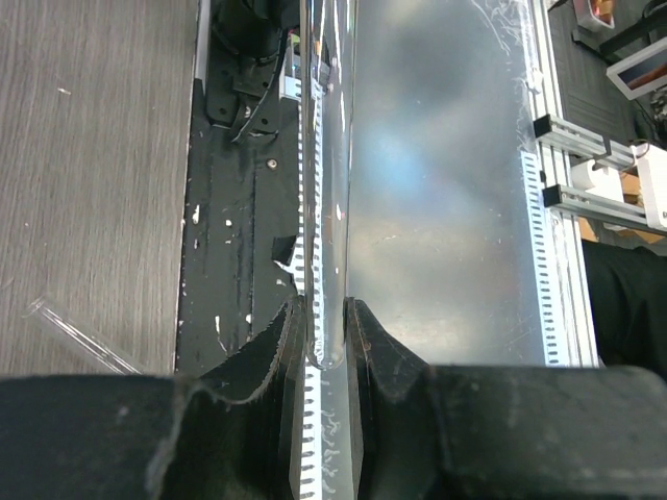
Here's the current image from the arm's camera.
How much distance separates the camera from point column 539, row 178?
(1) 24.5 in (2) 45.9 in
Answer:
1
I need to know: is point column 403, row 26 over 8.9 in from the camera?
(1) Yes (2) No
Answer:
1
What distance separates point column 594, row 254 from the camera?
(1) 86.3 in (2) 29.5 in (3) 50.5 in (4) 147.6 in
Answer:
2
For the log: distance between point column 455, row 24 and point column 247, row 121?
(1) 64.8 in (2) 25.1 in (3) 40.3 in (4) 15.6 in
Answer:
4
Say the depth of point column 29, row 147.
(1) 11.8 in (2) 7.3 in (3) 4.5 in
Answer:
1
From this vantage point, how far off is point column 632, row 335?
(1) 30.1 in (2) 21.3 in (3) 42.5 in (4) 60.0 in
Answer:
1
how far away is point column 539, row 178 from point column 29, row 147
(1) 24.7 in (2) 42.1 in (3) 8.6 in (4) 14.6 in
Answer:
1
